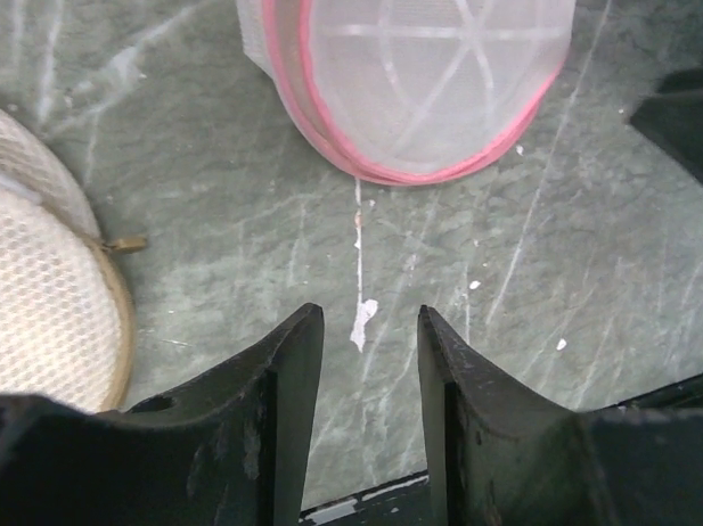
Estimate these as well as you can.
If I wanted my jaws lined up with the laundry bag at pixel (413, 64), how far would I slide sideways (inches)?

right 0.6 in

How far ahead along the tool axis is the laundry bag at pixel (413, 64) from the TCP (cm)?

13.4 cm

